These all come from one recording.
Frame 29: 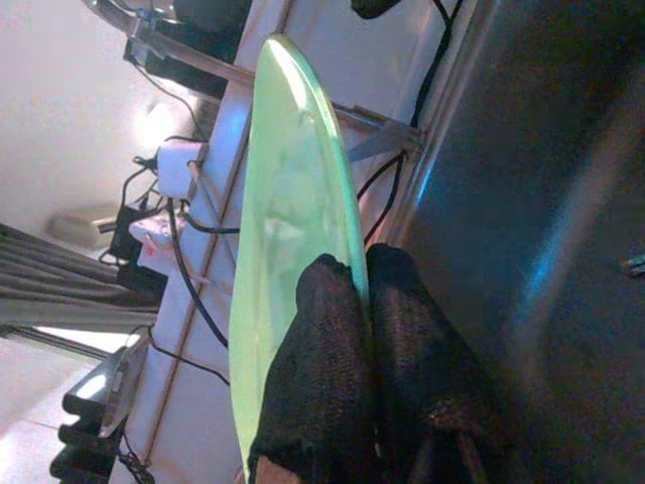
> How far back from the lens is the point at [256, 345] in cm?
23.0
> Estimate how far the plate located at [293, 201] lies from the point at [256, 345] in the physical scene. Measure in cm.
9.5
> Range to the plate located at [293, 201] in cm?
17.8
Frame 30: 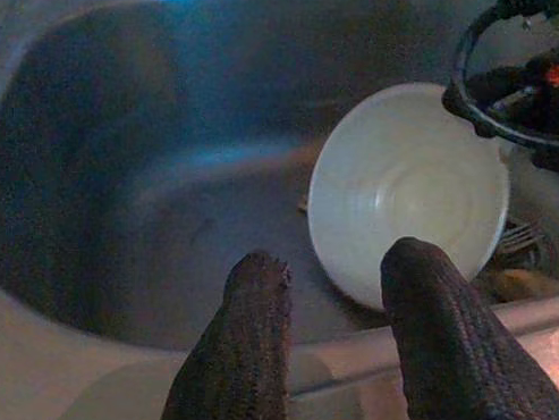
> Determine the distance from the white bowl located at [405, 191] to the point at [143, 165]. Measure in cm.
23.1
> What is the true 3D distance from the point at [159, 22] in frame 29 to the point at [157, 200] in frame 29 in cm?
32.5
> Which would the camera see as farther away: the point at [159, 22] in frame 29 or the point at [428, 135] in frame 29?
point at [428, 135] in frame 29
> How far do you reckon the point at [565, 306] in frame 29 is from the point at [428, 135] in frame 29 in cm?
22.7
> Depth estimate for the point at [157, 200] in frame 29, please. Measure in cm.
57.2
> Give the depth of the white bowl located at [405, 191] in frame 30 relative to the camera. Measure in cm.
34.6
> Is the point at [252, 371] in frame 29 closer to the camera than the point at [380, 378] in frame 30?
nope
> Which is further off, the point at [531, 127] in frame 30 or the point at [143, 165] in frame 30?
point at [143, 165] in frame 30
